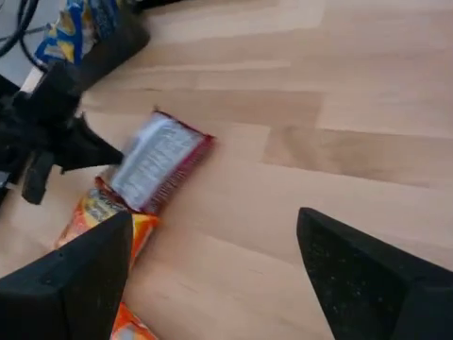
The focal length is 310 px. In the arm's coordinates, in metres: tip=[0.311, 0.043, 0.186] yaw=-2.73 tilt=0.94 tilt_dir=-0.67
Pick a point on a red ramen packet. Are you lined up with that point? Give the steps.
Red ramen packet: at (170, 146)
Spot straight below the gripper: (326, 278)
Offset right in the picture ≈ -0.155 m
Offset up in the picture ≈ 0.166 m
Picture right, in the arm's axes = (cos(yaw), sin(yaw)) = (cos(-2.73), sin(-2.73)) = (-0.916, -0.400)
Picture up, in the arm's axes = (-sin(yaw), cos(yaw)) = (0.400, -0.916)
Move = offset right × picture right + offset up × picture up = -0.155 × (-0.916, -0.400) + 0.166 × (0.400, -0.916) = (0.208, -0.090) m
New position = tip + move = (0.311, 0.043) + (0.208, -0.090) = (0.519, -0.047) m
Length of the move = √(0.208² + (-0.090)²) = 0.227 m
Lined up (within 0.02 m)? 0.227 ≥ 0.02, so no
